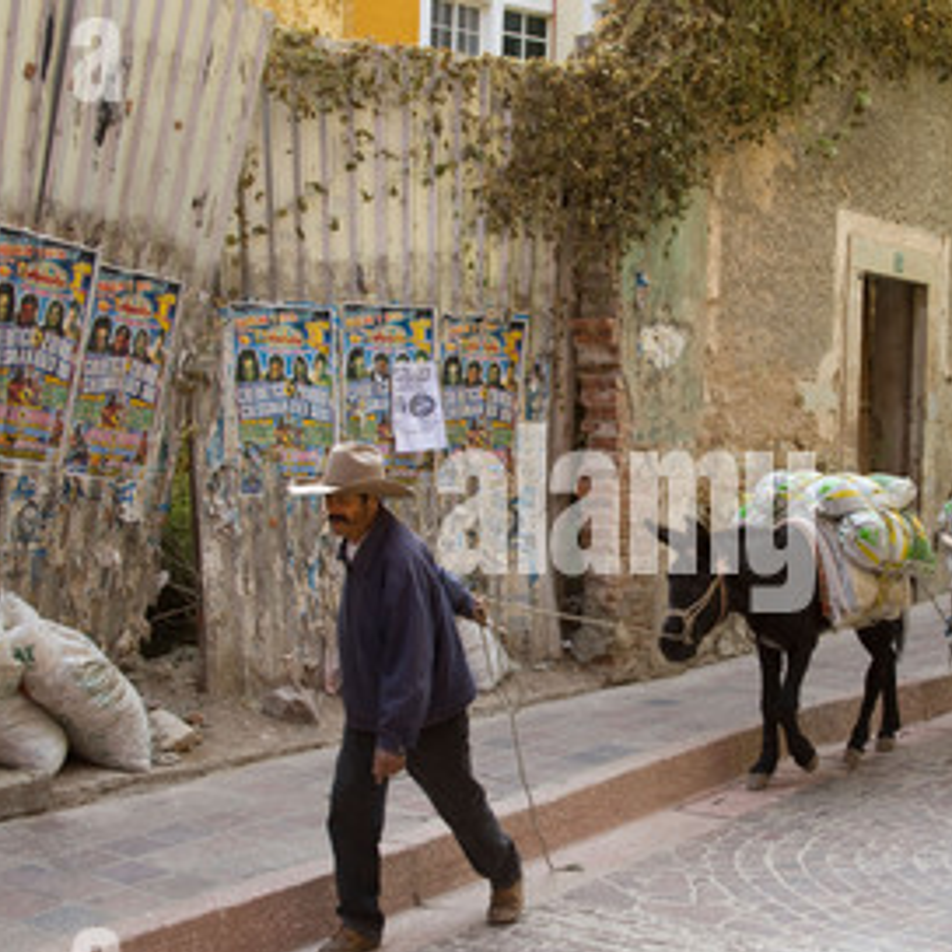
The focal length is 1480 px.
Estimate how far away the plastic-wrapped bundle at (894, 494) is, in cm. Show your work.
Opposite edges: (876, 493), (919, 493)
True size ≈ 22.2 cm
Size in the image = 919 - 876 = 43 px
Distance = focal length × true size / size in the image = 1480 × 22.2 / 43 = 764.1 cm
